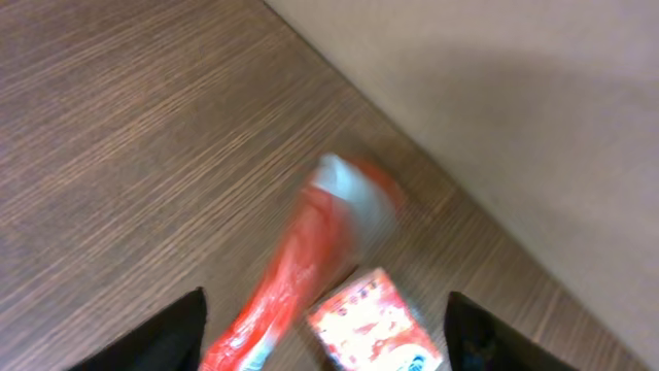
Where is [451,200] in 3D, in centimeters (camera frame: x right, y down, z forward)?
(10.5, 1.3, 27.9)

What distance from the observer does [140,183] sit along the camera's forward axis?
0.710 ft

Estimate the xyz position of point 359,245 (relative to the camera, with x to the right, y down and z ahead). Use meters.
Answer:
(0.025, 0.045, 0.246)

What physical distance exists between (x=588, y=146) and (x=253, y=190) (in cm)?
21.2

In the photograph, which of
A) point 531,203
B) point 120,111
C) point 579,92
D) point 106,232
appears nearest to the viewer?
point 579,92

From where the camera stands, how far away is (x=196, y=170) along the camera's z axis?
0.229 metres

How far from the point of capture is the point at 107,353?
0.198 feet

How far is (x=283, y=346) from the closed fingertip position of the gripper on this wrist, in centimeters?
13.7

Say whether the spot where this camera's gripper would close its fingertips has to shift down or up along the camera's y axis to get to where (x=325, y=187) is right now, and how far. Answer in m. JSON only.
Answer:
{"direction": "up", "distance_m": 0.033}

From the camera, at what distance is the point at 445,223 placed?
271 mm

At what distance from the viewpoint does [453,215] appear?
0.902ft

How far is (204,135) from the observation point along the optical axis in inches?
9.37

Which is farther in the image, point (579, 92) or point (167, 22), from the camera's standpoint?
point (167, 22)

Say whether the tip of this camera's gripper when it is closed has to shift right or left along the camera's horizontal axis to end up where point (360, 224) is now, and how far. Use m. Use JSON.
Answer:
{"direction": "right", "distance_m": 0.026}

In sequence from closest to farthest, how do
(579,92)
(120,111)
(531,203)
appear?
(579,92), (120,111), (531,203)

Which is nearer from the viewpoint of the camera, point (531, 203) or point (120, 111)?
point (120, 111)

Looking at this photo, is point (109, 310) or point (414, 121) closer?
point (109, 310)

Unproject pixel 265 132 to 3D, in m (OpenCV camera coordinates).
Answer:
(-0.046, -0.039, 0.251)

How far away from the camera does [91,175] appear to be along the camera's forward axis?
0.689 feet

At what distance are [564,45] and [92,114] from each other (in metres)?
0.285

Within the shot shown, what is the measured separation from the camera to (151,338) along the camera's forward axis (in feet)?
0.219

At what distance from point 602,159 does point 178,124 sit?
0.272 meters

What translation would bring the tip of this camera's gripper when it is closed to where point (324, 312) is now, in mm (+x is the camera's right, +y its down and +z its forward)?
(-1, 39, 99)

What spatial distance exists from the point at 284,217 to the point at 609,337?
29.4 cm

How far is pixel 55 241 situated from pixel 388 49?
0.245 metres

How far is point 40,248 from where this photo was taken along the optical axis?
0.191 meters

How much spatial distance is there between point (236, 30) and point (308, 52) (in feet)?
0.200
